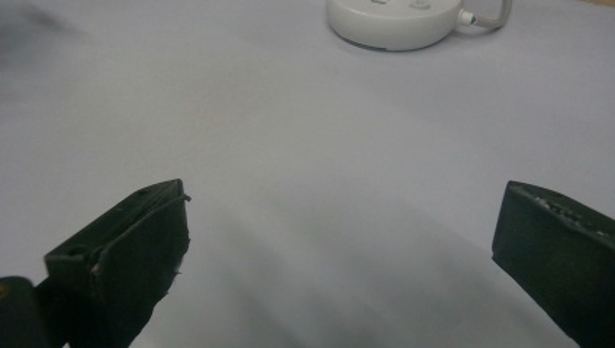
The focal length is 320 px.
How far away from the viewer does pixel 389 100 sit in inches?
8.88

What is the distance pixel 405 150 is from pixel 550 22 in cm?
22.7

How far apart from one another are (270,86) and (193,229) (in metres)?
0.13

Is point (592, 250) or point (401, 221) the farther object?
point (401, 221)

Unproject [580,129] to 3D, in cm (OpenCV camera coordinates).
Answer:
(17.5, -2.8, 20.0)

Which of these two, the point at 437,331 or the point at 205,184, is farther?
the point at 205,184

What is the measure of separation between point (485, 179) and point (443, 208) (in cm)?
3.5

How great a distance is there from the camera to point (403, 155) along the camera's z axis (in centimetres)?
19.2

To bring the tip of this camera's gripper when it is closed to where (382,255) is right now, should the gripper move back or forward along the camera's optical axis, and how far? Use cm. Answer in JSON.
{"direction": "forward", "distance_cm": 3.9}

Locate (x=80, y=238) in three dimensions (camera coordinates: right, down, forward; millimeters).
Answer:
(-44, 13, 61)

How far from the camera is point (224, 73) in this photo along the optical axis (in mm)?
256

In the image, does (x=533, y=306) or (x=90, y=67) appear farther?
(x=90, y=67)

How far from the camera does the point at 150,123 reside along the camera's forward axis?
22.0cm

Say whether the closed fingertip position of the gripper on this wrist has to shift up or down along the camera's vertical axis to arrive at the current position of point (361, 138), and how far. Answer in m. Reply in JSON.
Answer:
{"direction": "up", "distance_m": 0.029}

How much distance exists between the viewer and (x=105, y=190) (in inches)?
7.22

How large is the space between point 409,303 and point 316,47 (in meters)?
0.22

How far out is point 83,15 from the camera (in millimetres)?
335

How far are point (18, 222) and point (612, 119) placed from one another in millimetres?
365

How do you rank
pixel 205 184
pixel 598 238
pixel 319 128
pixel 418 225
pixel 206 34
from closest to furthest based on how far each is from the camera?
pixel 598 238 → pixel 418 225 → pixel 205 184 → pixel 319 128 → pixel 206 34

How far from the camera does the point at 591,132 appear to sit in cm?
19.8

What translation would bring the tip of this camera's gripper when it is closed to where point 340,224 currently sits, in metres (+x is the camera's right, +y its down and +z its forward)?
(0.008, 0.019, 0.051)

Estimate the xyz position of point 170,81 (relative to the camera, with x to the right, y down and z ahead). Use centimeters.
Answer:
(-10.9, -7.3, 25.1)

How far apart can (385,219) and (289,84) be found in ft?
0.43

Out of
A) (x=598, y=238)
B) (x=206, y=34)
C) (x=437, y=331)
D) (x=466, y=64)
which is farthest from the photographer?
(x=206, y=34)

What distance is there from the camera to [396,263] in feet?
0.49

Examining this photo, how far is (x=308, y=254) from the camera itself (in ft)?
0.50

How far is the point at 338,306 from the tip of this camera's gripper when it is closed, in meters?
0.06
